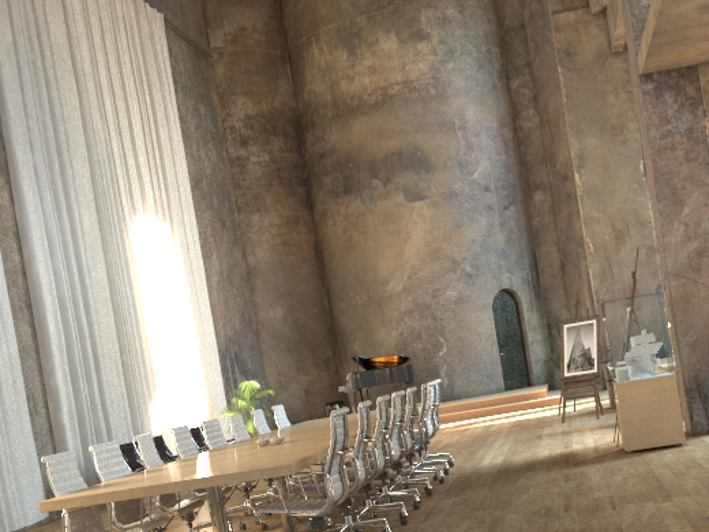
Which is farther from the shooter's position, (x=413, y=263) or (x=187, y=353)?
(x=413, y=263)

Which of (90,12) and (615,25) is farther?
(90,12)

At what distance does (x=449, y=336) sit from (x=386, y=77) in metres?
5.84

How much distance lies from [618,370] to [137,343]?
10211 mm

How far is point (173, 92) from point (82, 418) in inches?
365

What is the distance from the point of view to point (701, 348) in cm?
1260

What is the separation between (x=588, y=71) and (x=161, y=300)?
26.4ft

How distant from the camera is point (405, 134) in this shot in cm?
2694

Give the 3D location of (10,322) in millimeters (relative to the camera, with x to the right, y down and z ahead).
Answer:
(-4244, 713, 14997)

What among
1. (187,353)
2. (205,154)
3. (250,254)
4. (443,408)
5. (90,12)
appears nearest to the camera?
(90,12)

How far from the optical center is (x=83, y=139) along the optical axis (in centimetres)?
1864

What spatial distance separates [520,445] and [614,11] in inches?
276

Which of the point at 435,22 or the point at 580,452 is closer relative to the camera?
the point at 580,452

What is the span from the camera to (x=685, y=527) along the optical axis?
697 cm

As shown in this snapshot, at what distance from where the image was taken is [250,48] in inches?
1121

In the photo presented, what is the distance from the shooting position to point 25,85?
55.4ft

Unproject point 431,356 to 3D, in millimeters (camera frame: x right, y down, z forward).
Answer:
(1708, 2009, 26525)

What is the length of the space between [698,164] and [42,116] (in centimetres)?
923

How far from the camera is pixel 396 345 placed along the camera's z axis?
26.8 metres

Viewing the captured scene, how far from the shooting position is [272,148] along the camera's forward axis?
93.0 feet

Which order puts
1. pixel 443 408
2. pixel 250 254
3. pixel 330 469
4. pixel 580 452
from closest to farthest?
1. pixel 330 469
2. pixel 580 452
3. pixel 443 408
4. pixel 250 254

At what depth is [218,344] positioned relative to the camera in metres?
24.2

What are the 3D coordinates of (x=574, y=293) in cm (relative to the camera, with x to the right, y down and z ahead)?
(506, 64, 2752)
